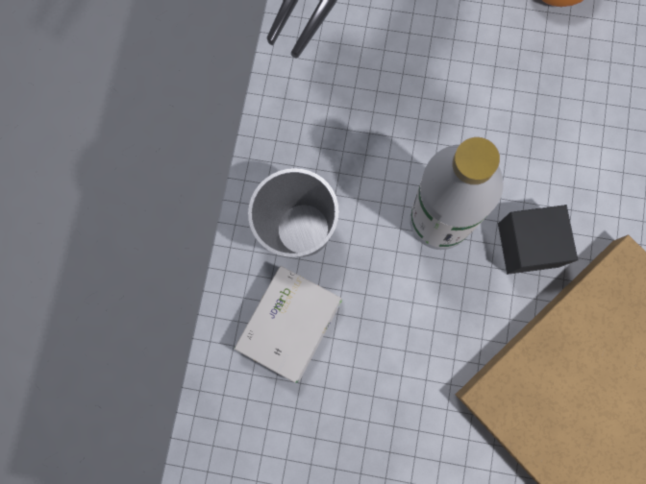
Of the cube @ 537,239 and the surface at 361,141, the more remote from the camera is the surface at 361,141.
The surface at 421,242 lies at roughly 22 inches from the camera.
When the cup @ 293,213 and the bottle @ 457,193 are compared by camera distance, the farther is the cup.
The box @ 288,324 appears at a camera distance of 20 inches.
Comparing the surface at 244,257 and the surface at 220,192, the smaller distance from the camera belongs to the surface at 244,257.
